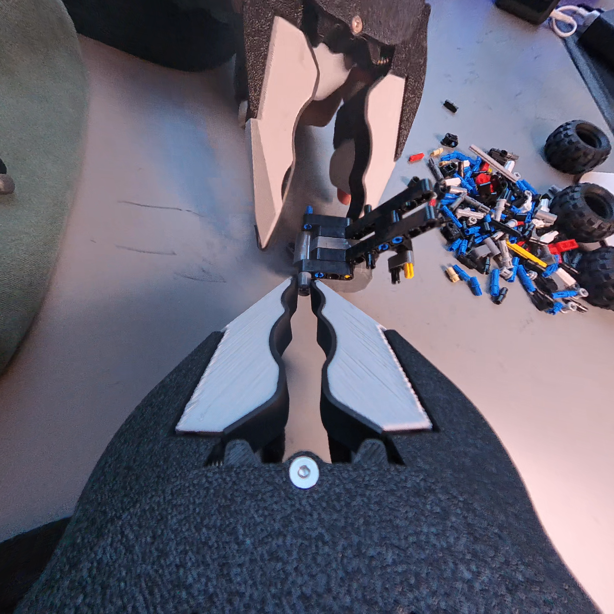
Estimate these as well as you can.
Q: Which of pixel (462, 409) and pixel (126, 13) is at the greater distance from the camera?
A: Pixel (126, 13)
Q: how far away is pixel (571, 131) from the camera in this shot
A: About 25.4 cm
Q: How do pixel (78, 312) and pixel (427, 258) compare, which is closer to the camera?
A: Pixel (78, 312)
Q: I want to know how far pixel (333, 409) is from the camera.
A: About 7.1 cm
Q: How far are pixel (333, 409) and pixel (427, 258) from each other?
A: About 18.1 cm
